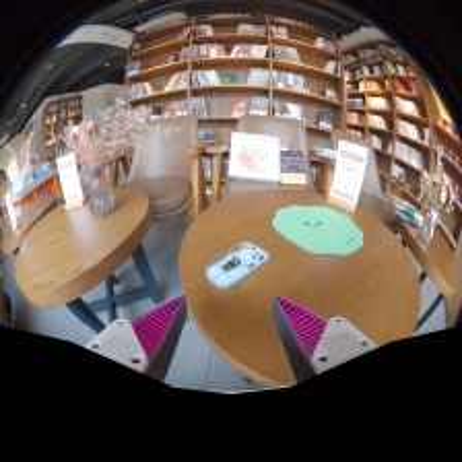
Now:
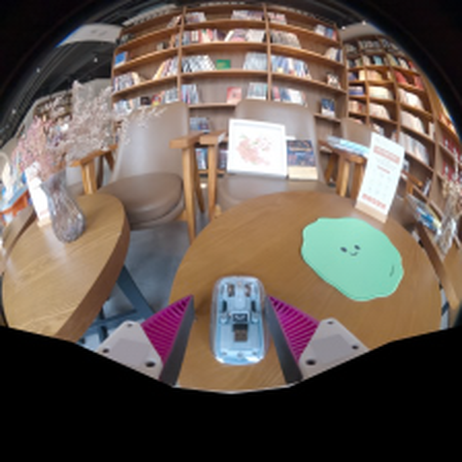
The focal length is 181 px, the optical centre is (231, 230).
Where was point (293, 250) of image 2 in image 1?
[267, 221]
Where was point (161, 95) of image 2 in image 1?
[172, 106]
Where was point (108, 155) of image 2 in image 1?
[123, 159]
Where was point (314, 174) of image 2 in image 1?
[303, 180]
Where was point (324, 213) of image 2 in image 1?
[297, 202]
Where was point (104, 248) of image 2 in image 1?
[134, 218]
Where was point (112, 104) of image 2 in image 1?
[127, 111]
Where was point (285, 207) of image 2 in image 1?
[267, 198]
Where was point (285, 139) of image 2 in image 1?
[279, 149]
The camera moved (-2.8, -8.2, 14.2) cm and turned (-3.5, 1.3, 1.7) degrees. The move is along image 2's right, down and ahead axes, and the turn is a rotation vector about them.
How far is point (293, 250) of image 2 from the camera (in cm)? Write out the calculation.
Same point in image 1: (267, 221)
Lens distortion: small
With the camera's turn undone = (267, 221) rotated by (3.5, -1.3, -1.7) degrees = (262, 209)
Parallax in y = 209 - 250 = -41 px
Pixels from centre = 209 - 230 = -21 px
Depth = (focal length · move down - pixels from centre · move ahead) / parallax = (181 · (-8.2) - (-21) · 14.2) / (-41) = (-1484.2 - (-298.2)) / (-41) = -1186 / (-41) = 28.9 cm
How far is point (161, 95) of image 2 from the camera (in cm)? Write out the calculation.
Same point in image 1: (172, 106)
Lens distortion: too large to triangulate
Depth ≈ 138.1 cm
